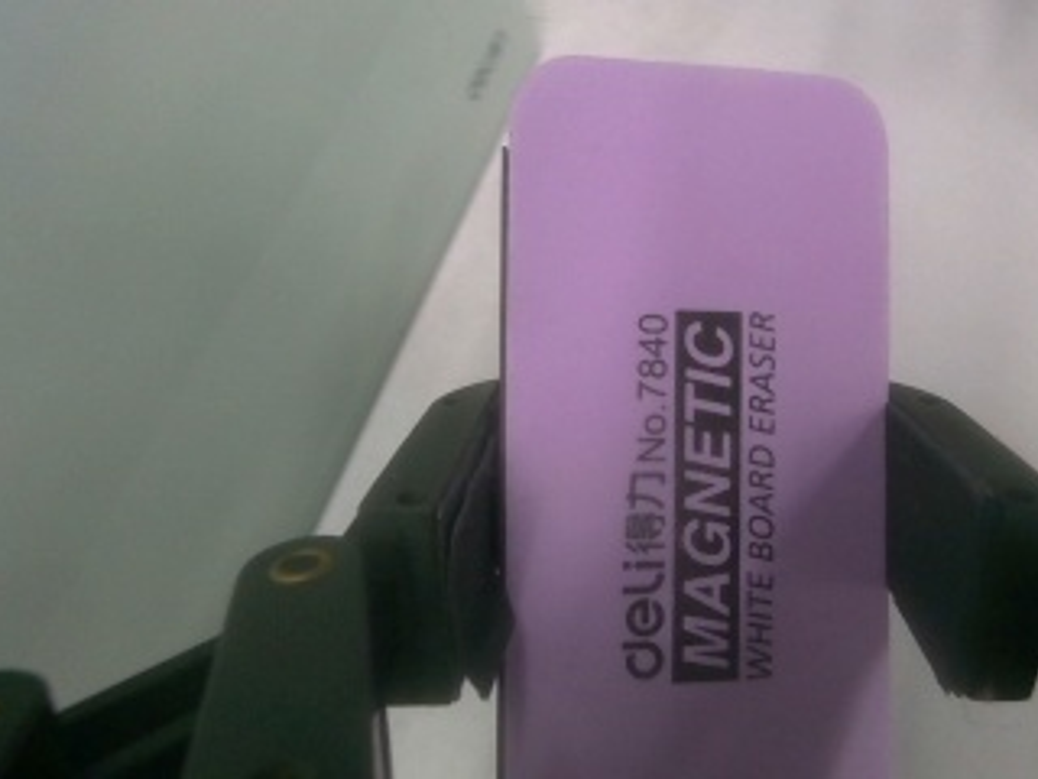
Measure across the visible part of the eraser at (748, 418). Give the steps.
Real size: about 4.3 cm
Endpoints: (504, 418), (880, 418)
Size in pixels = 880 - 504 = 376 px
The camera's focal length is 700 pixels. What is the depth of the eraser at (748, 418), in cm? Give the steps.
Depth = focal length * real size / size in pixels = 700 * 4.3 / 376 = 8.0 cm
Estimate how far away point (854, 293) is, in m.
0.08
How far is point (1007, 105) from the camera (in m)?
0.19
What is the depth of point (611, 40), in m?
0.19
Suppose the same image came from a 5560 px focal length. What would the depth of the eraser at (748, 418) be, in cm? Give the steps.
Depth = focal length * real size / size in pixels = 5560 * 4.3 / 376 = 63.6 cm
